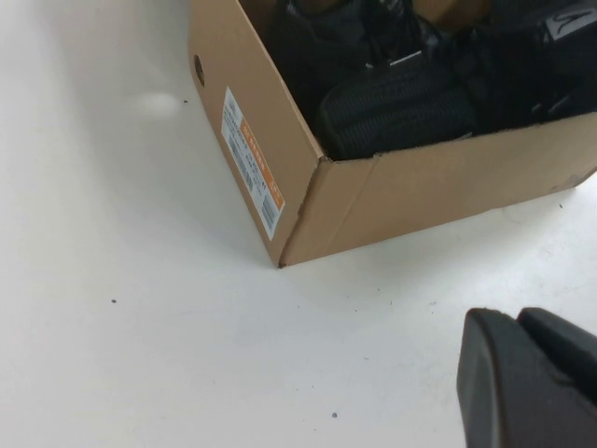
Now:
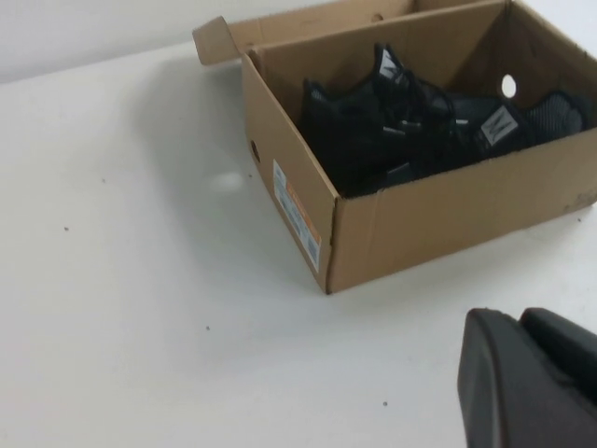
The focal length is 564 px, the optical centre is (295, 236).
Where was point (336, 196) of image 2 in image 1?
[320, 156]
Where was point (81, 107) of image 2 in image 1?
out of view
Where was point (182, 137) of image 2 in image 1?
[100, 36]
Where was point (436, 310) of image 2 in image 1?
[404, 298]
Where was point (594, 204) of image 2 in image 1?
[578, 187]
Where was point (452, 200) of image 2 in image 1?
[450, 172]
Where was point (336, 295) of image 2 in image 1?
[289, 269]
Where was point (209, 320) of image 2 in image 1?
[124, 291]
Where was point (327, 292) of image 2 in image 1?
[280, 265]
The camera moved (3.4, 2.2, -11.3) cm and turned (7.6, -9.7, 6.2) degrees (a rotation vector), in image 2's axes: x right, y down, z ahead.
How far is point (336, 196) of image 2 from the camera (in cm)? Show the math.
In image 1: (320, 156)
Lens distortion: small
Corrected for the turn = (320, 156) rotated by (-7.6, 9.7, -6.2) degrees = (412, 223)
Parallax in x = 412 − 336 = 76 px
Pixels from centre = 412 − 295 = 117 px
Depth = (focal length × move right − pixels from centre × move ahead) ÷ parallax = (564 × 3.4 − 117 × (-11.3)) ÷ 76 = (1917.6 − (-1322.1)) ÷ 76 = 3239.7 ÷ 76 = 42.6 cm
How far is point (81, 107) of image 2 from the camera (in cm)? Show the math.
In image 1: out of view, so can't triangulate
Estimated depth ≈ 68.7 cm
